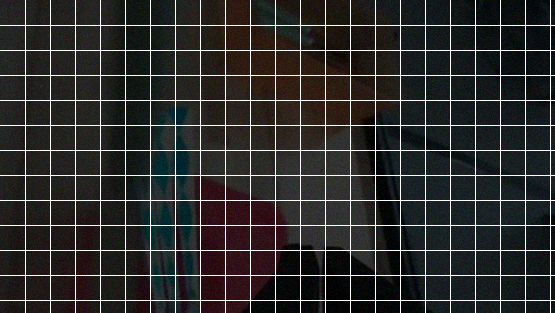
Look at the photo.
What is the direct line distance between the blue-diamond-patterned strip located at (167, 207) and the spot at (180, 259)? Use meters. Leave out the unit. 0.034
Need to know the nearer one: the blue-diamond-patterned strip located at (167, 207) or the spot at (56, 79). blue-diamond-patterned strip located at (167, 207)
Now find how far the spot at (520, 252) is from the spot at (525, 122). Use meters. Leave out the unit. 1.000
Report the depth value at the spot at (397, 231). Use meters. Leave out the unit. 0.519
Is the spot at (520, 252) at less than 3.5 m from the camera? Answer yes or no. Yes.
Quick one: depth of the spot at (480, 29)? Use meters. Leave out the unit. 3.194
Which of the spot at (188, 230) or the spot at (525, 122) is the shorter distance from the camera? spot at (188, 230)
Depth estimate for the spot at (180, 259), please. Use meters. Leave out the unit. 0.312
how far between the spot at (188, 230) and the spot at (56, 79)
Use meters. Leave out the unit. 0.156
